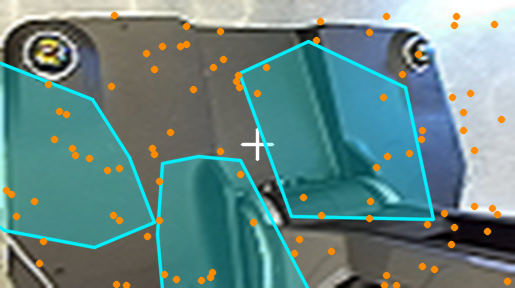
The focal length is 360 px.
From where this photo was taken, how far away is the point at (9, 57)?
It's 38.0 cm away.

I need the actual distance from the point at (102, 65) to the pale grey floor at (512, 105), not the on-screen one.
~122.7 cm

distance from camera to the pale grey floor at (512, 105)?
Its depth is about 115.9 cm.

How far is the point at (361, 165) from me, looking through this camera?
Close to 51.3 cm.

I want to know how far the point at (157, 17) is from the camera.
Roughly 45.8 cm.

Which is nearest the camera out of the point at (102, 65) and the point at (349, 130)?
Should be the point at (102, 65).

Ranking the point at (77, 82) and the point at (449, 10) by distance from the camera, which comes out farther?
The point at (449, 10), I'd say.

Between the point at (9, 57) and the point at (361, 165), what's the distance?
Roughly 45.0 cm in a straight line.

